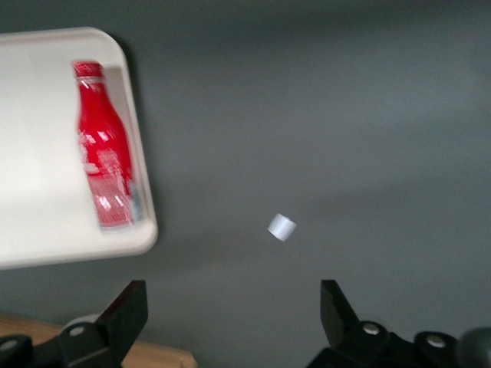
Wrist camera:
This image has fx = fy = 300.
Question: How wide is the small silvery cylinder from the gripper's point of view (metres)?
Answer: 0.033 m

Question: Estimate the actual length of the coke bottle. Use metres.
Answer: 0.183 m

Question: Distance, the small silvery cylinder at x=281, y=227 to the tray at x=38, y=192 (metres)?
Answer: 0.314 m

